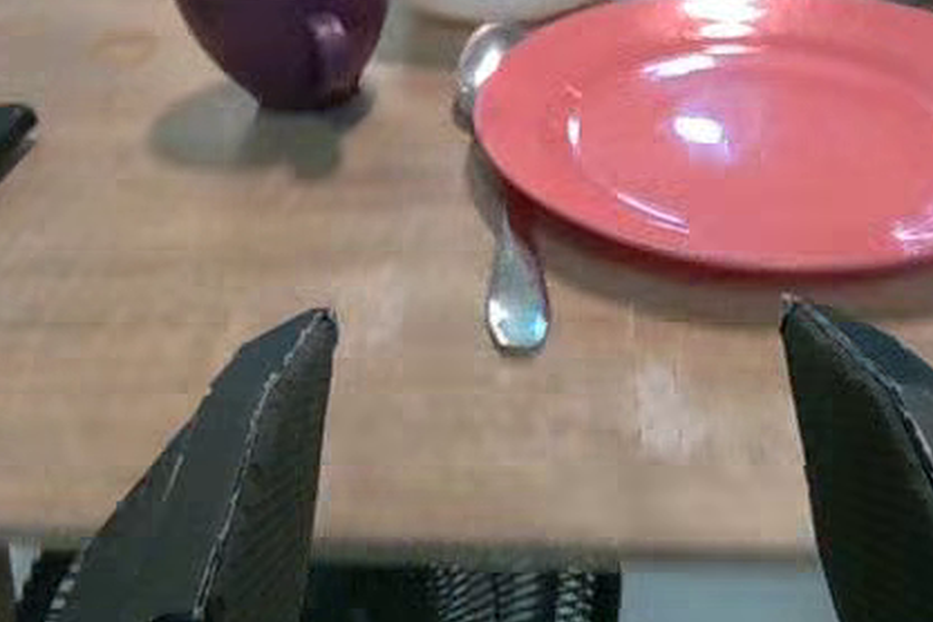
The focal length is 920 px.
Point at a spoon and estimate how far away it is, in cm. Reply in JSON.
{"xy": [515, 303], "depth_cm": 28.6}
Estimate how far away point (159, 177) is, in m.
0.379
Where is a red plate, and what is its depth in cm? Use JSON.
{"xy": [721, 126], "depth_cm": 36.0}
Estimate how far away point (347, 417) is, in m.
0.253
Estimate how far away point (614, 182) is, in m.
0.329
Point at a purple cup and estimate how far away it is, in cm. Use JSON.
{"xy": [283, 3], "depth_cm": 36.6}
